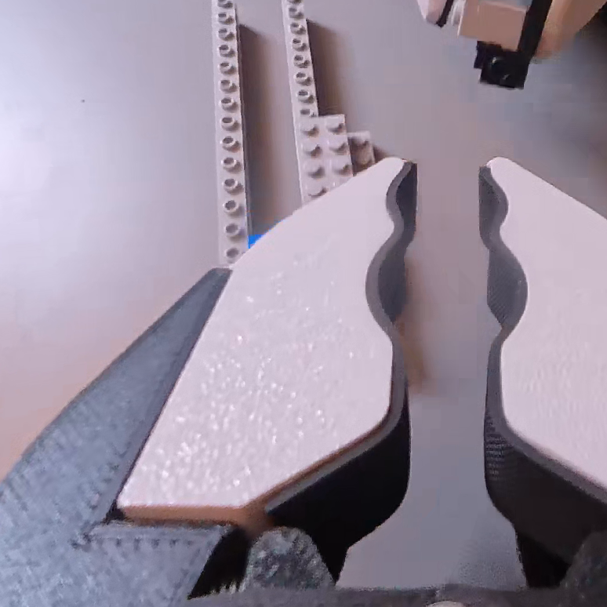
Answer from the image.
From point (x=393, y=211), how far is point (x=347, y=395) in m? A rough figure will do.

0.04

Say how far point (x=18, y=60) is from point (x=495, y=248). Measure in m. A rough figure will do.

0.21

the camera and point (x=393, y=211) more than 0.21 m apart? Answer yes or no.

No.

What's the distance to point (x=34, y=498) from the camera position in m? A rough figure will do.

0.08

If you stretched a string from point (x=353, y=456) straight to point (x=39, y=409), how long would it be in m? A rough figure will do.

0.14

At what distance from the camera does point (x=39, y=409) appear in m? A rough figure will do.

0.19

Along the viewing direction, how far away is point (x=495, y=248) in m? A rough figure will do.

0.10

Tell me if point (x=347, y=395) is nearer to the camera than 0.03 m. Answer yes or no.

No.

